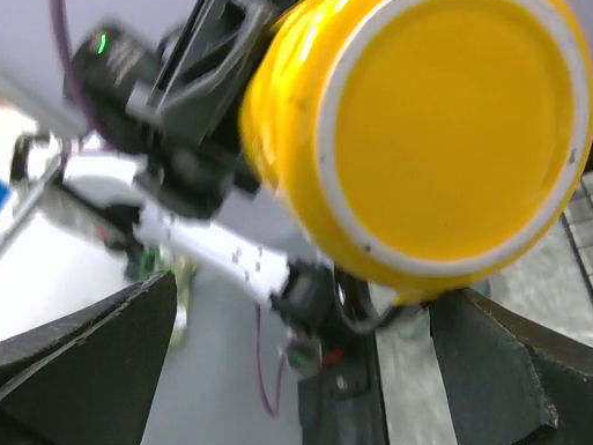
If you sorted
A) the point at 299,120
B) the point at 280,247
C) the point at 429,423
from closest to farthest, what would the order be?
the point at 299,120 < the point at 429,423 < the point at 280,247

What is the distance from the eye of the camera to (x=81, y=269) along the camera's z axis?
114.9 cm

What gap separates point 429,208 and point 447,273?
0.058ft

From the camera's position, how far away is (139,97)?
199 mm

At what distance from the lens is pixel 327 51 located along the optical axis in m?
0.092

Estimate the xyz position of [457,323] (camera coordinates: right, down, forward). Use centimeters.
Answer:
(4.1, 2.6, 11.4)

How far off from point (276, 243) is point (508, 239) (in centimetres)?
80.5

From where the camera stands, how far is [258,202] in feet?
2.907

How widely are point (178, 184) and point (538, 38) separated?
0.876 feet

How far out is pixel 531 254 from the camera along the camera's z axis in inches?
21.39

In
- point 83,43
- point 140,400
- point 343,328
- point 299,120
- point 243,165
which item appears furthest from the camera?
point 343,328

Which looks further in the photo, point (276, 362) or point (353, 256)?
point (276, 362)

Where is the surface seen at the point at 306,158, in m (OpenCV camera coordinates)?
(0.002, -0.014, 0.098)

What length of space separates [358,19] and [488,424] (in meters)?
0.089

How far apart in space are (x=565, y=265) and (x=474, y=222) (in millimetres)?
479

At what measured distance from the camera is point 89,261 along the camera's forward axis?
114.9 cm

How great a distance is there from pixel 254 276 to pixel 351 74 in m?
0.480

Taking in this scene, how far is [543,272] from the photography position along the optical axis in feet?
1.703

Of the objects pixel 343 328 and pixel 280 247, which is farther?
pixel 280 247

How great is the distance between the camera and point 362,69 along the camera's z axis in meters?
0.095

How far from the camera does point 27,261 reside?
1.411m

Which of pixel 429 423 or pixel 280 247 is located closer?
pixel 429 423

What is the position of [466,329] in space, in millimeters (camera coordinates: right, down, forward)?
(41, 26, 107)
